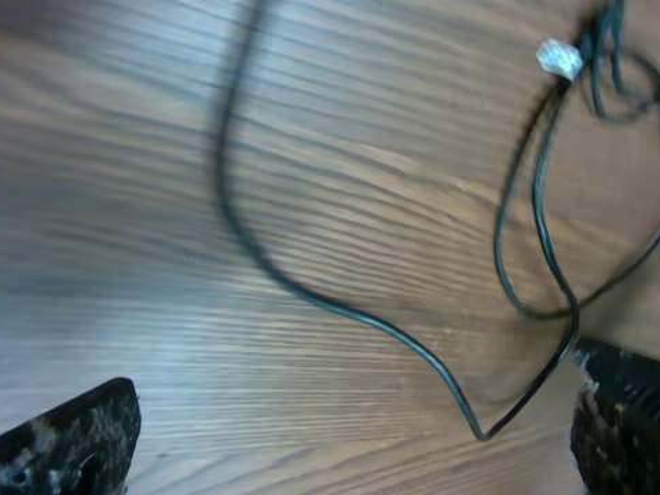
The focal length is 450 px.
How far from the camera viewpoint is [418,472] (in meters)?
0.304

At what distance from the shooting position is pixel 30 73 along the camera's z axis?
0.437ft

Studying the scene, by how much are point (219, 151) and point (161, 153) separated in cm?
1.9

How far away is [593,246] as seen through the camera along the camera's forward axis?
28.1 centimetres

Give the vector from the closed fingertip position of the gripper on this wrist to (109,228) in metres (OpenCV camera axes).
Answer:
(-0.082, -0.040, 0.064)

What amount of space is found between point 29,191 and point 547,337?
30.4 cm

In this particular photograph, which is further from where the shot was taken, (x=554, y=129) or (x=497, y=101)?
(x=554, y=129)

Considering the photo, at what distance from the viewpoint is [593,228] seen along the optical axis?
0.898 feet

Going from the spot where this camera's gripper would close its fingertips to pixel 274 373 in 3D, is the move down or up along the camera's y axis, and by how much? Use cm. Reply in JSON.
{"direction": "down", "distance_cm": 2.6}

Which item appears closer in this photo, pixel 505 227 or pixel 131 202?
pixel 131 202

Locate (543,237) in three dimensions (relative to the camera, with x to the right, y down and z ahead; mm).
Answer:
(125, -6, 252)

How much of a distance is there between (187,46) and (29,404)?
0.143 metres

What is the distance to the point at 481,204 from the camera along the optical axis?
0.739 feet

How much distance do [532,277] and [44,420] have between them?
258 millimetres

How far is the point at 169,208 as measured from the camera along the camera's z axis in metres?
0.164

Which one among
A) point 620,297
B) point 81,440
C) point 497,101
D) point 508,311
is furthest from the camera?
point 620,297

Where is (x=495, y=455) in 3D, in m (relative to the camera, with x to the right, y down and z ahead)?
(0.130, 0.163, 0.340)

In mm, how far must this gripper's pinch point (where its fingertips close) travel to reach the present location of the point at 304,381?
137

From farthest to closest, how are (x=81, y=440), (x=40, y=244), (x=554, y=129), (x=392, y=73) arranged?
(x=554, y=129), (x=392, y=73), (x=40, y=244), (x=81, y=440)

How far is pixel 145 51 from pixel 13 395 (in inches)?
5.20

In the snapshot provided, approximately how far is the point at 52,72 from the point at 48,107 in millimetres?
10

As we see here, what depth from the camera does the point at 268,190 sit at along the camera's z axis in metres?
0.177

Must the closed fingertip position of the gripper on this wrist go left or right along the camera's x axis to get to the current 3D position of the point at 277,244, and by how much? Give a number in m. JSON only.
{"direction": "left", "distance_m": 0.027}

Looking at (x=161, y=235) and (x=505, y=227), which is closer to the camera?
(x=161, y=235)

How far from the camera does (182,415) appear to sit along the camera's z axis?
0.670 ft

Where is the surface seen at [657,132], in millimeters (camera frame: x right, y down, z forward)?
(203, -71, 261)

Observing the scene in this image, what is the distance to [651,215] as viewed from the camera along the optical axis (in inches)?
11.60
